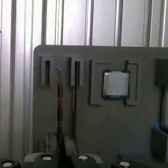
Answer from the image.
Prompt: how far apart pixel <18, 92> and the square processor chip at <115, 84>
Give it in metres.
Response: 0.124

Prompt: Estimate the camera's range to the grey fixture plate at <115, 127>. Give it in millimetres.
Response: 338

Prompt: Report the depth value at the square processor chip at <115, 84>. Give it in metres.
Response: 0.318

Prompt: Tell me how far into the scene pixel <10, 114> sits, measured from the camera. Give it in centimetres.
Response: 31.3

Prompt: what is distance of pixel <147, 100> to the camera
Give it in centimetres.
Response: 34.2

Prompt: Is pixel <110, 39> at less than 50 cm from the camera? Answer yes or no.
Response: yes

